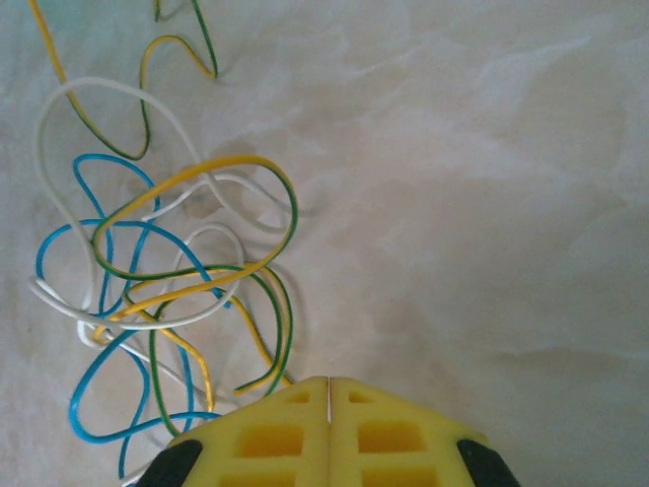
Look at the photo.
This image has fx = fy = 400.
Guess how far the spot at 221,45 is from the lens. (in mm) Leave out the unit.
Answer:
146
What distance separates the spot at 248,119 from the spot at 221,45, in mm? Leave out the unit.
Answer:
36
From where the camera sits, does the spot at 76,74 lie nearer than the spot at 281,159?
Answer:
no
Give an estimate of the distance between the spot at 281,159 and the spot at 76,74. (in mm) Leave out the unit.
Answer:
160
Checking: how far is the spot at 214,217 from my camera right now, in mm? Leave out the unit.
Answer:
139
